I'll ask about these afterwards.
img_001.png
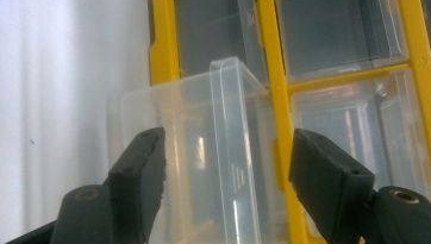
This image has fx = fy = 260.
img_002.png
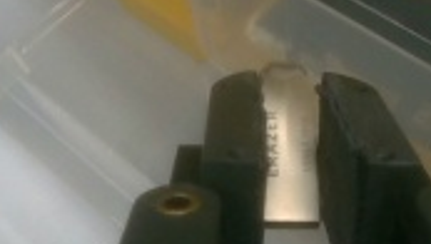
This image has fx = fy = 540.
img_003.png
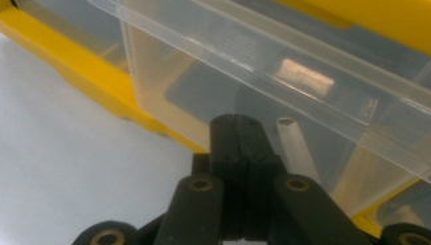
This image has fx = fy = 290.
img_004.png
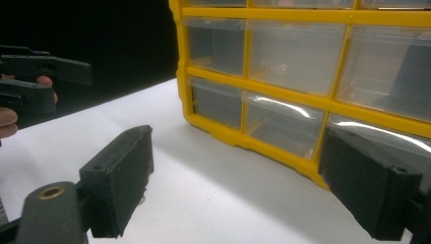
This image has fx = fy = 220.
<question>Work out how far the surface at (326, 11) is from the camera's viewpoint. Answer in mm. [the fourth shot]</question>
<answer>224</answer>
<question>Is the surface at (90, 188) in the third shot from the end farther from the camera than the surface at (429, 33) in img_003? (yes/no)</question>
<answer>yes</answer>
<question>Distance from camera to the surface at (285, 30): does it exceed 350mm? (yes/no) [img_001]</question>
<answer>no</answer>
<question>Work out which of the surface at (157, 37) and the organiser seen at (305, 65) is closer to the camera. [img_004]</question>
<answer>organiser seen at (305, 65)</answer>
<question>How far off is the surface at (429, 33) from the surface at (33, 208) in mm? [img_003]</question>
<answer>169</answer>
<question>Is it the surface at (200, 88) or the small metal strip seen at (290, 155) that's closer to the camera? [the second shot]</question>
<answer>small metal strip seen at (290, 155)</answer>
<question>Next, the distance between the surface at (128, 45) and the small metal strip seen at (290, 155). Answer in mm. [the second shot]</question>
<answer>190</answer>
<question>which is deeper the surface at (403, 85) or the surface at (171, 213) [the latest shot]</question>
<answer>surface at (171, 213)</answer>
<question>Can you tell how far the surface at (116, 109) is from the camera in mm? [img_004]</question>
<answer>518</answer>
